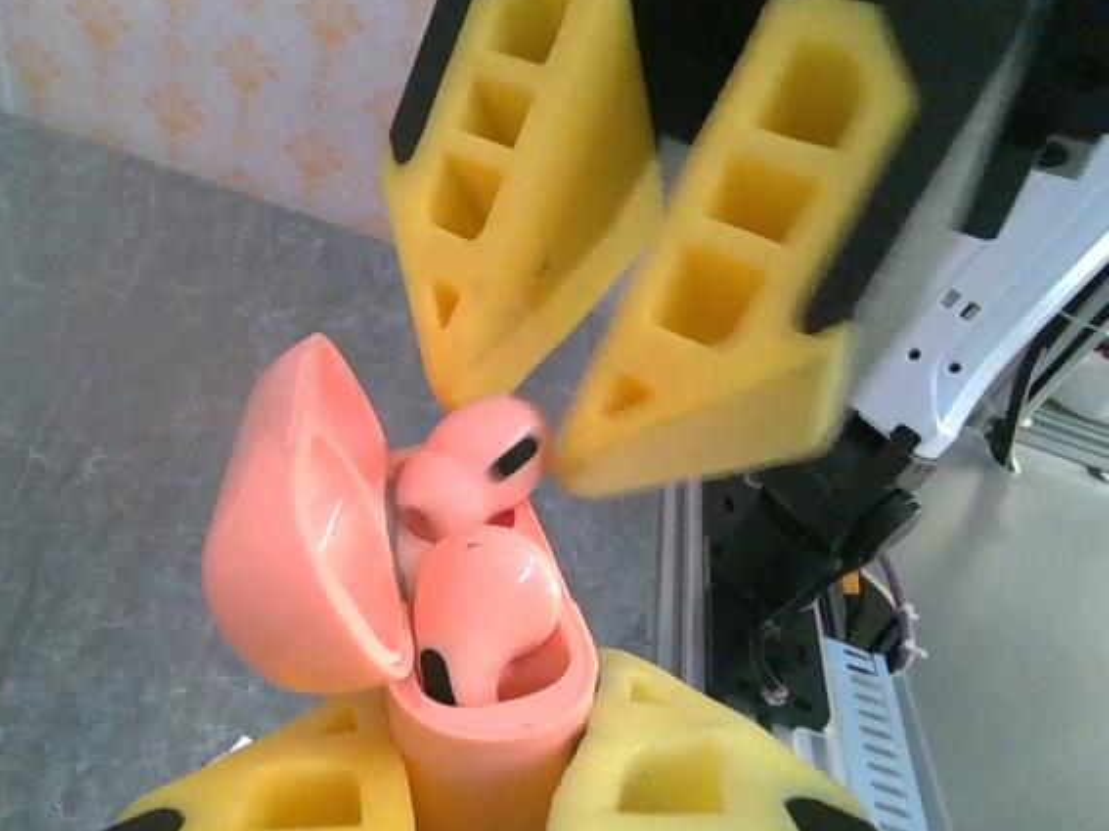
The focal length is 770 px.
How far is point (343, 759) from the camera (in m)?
0.070
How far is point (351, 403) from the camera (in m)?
0.092
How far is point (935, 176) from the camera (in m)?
0.076
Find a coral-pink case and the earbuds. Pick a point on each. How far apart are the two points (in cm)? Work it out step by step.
Coral-pink case: at (308, 544), depth: about 6.1 cm
Earbuds: at (484, 612), depth: about 7.3 cm
Difference in the image plane: about 1.6 cm
Depth difference = 7.3 - 6.1 = 1.2 cm
Total distance = sqrt(difference in the image plane^2 + depth difference^2) = sqrt(1.6^2 + 1.2^2) = 2.0 cm
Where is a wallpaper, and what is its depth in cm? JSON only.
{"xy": [151, 55], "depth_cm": 69.8}
